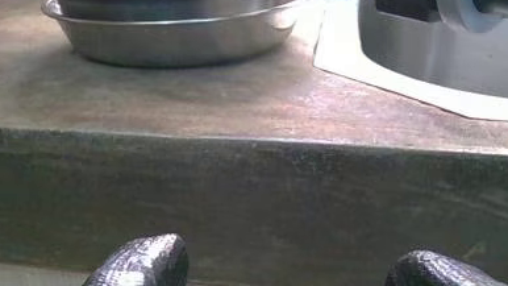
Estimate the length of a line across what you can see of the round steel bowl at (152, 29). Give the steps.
Real span ~ 13.5 cm
Edge pixels: (69, 37), (298, 15)
Apparent span = sqrt((298 - 69)**2 + (37 - 15)**2) = 230 px
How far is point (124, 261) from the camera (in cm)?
8.2
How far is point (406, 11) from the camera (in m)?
0.22
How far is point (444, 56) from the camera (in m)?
0.64
